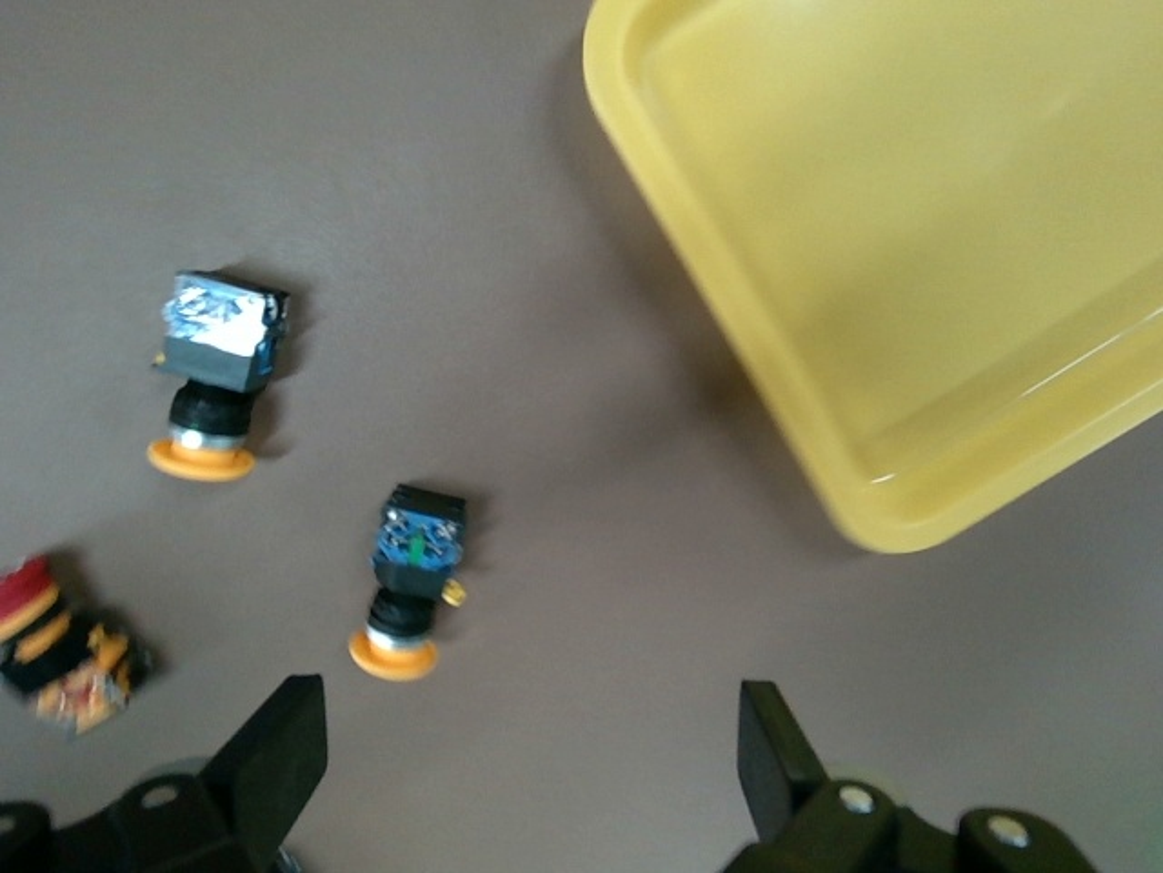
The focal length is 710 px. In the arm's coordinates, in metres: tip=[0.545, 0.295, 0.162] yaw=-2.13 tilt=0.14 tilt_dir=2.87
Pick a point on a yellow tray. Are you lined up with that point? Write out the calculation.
Yellow tray: pixel (905, 191)
Where the gripper would land: (544, 482)
Error right in the picture ≈ 0.155 m
Error up in the picture ≈ 0.125 m
Picture right, in the arm's axes = (cos(yaw), sin(yaw)) = (cos(-2.13), sin(-2.13)) = (-0.531, -0.848)
Picture up, in the arm's axes = (-sin(yaw), cos(yaw)) = (0.848, -0.531)
Move = error right × picture right + error up × picture up = 0.155 × (-0.531, -0.848) + 0.125 × (0.848, -0.531) = (0.024, -0.198) m
Target = tip + move = (0.545, 0.295) + (0.024, -0.198) = (0.569, 0.097) m
Length of the move = √(0.024² + (-0.198)²) = 0.199 m
Lined up (within 0.02 m)? 0.199 ≥ 0.02, so no
